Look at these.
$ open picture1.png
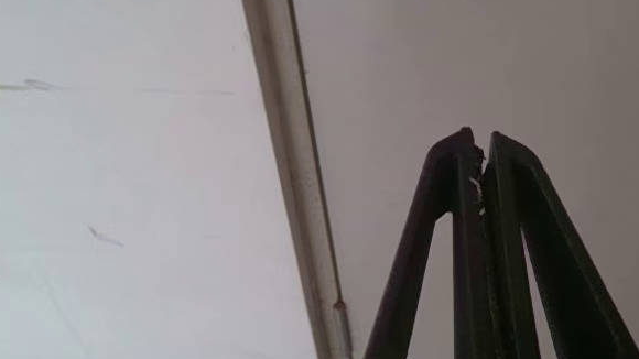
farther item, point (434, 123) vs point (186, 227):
point (186, 227)
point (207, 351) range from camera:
36.6 inches
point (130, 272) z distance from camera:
34.0 inches
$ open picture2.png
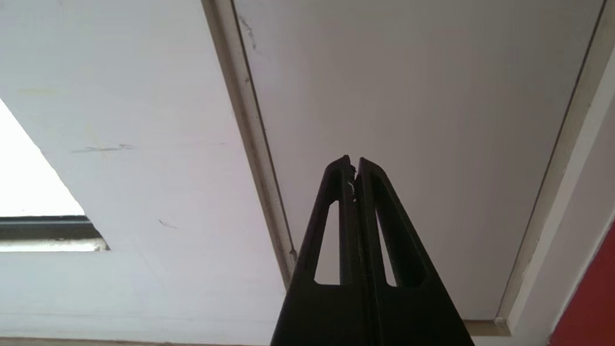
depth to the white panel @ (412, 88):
22.4 inches
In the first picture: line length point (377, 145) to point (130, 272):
13.9 inches
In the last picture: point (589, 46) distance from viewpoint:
19.5 inches
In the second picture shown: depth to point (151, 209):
31.1 inches
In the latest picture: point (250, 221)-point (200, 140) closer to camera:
point (200, 140)
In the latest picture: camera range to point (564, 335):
33.7 inches
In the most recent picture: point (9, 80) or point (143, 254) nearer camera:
point (9, 80)
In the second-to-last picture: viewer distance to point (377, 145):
26.9 inches
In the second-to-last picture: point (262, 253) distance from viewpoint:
31.1 inches
